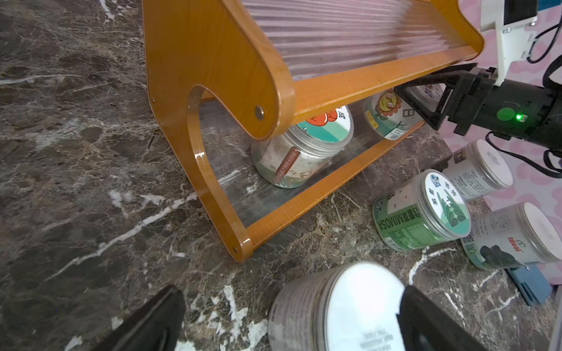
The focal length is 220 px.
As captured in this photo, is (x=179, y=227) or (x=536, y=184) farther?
(x=536, y=184)

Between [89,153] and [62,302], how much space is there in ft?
0.381

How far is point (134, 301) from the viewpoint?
0.185m

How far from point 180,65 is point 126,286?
6.52 inches

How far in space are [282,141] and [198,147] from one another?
7.4 cm

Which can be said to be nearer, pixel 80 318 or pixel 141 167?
pixel 80 318

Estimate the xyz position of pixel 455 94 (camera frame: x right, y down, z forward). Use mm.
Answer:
(204, -89, 251)

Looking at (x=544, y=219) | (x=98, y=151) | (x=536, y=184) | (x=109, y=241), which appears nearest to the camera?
(x=109, y=241)

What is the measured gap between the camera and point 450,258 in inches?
14.21

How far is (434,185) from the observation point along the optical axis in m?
0.274

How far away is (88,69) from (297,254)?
0.967 ft

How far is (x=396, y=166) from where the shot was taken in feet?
1.339

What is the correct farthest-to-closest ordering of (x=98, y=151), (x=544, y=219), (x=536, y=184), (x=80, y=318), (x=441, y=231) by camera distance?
1. (x=536, y=184)
2. (x=544, y=219)
3. (x=441, y=231)
4. (x=98, y=151)
5. (x=80, y=318)

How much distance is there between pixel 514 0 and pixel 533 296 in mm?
465

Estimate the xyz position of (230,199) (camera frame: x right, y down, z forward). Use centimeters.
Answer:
(-5.4, 2.4, 24.6)

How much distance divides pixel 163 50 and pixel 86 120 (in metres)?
0.123

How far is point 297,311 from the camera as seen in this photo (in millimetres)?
173

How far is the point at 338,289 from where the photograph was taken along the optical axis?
14.9cm

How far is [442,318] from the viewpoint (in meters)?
0.073

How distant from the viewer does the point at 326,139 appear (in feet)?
0.653

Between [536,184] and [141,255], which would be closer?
[141,255]

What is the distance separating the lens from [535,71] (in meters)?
0.456

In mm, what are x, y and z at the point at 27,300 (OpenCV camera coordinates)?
(-173, 80, 163)
